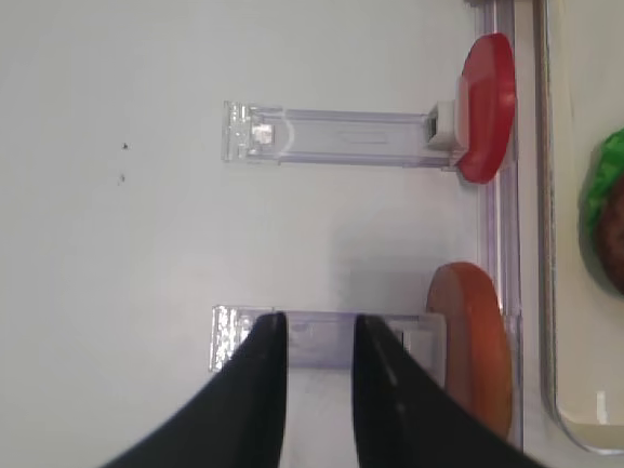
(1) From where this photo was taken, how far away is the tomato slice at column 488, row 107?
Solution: 0.276 m
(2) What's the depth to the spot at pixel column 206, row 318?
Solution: 0.325 m
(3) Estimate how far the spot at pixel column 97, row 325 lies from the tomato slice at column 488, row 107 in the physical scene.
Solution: 0.256 m
